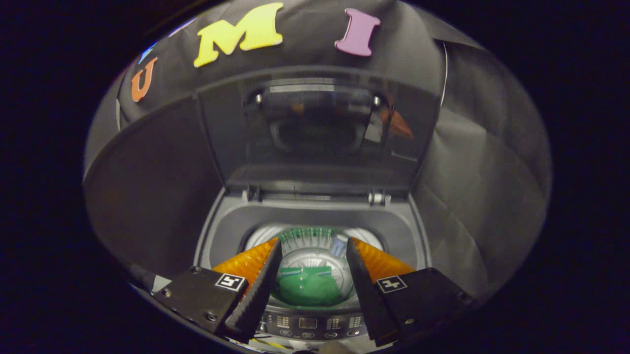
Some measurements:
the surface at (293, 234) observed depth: 12.0 in
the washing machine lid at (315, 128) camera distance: 8.8 in
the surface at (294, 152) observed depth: 10.1 in
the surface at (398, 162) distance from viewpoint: 10.2 in
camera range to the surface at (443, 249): 16.2 in
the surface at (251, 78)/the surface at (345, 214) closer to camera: the surface at (251, 78)
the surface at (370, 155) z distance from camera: 10.0 in
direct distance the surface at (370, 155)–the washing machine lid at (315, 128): 4.1 in
